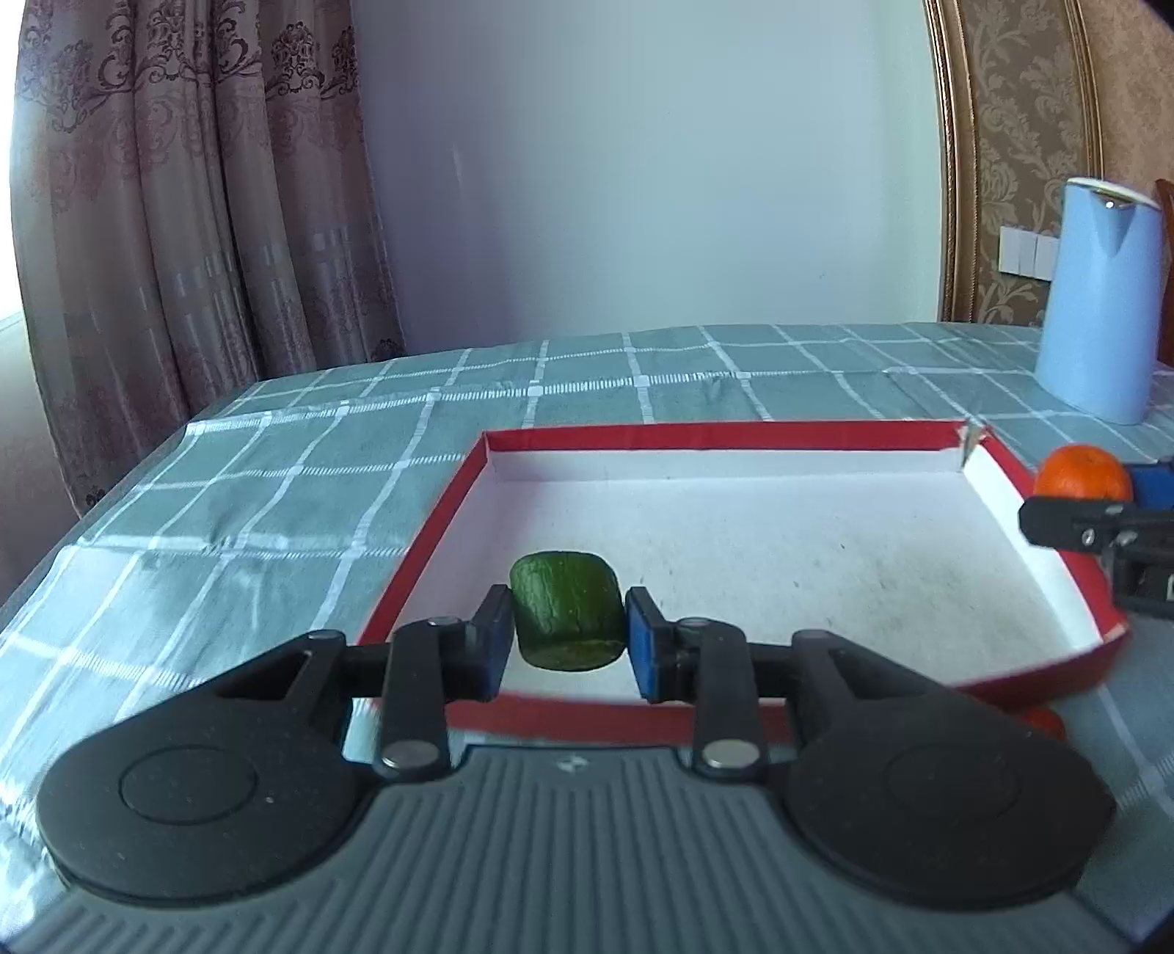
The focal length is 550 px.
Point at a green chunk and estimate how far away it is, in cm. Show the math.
Location: (569, 607)
Edges: (561, 552), (576, 670)
Size in the image = sqrt((576 - 561)^2 + (670 - 552)^2) = 119 px
Real size: about 3.1 cm
Distance = focal length * real size / size in the image = 550 * 3.1 / 119 = 14.3 cm
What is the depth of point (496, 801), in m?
0.054
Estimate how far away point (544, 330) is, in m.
1.210
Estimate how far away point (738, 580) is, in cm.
24.4
